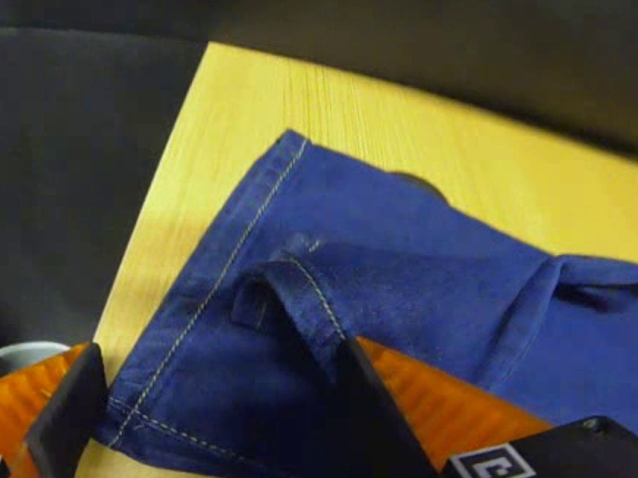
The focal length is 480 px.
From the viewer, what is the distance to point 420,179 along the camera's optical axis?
0.964 feet

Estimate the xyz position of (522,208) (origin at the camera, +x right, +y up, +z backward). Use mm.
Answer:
(144, 18, -308)

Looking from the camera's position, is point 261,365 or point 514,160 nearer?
point 261,365

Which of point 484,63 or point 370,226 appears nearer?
point 370,226

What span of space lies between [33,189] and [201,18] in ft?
0.82

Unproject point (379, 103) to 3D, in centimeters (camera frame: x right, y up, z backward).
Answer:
(4.6, 11.0, -32.8)

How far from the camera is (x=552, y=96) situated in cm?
35.0

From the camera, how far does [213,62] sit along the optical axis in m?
0.30

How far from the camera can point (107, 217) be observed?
408mm

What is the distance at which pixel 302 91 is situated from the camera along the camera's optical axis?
311mm

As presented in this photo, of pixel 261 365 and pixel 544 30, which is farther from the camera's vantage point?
pixel 544 30

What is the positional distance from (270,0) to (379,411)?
289mm

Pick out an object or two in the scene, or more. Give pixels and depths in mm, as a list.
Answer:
- jeans (467,324): 194 mm

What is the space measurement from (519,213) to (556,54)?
146mm

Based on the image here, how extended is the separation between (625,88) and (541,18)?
12.6 centimetres

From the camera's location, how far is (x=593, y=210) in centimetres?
33.4

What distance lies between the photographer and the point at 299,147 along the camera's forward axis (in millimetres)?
255

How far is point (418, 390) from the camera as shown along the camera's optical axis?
12.5cm
